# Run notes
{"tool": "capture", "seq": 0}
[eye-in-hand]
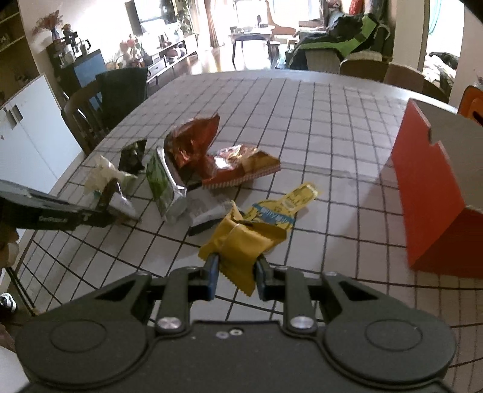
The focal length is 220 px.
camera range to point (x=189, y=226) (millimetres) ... 259
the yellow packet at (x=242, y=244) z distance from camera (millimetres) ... 135
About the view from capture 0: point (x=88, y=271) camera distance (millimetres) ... 238
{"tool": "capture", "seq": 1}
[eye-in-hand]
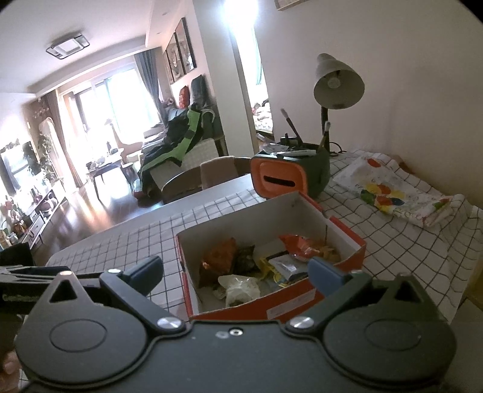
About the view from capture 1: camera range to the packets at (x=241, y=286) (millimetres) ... 364
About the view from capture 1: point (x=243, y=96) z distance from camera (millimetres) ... 2183
